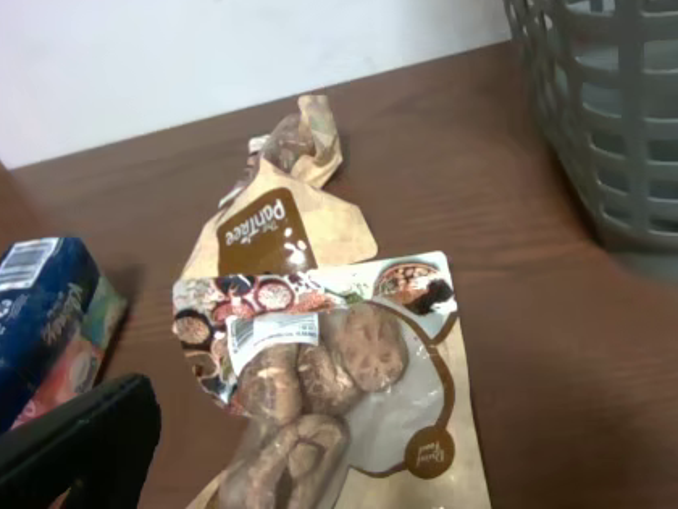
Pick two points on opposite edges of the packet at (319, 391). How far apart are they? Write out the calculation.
Physical size ≈ 12.7 cm
Opposite edges: (216, 401), (466, 379)
Apparent size = sqrt((466 - 216)^2 + (401 - 379)^2) = 251 px
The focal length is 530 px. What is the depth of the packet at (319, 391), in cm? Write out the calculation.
Distance from the camera = focal length * physical size / apparent size = 530 * 12.7 / 251 = 26.8 cm
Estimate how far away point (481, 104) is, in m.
0.500
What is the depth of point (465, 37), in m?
0.597
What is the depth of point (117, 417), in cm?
8.3
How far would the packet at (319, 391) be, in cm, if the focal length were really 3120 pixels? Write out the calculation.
Distance from the camera = focal length * physical size / apparent size = 3120 * 12.7 / 251 = 157.9 cm
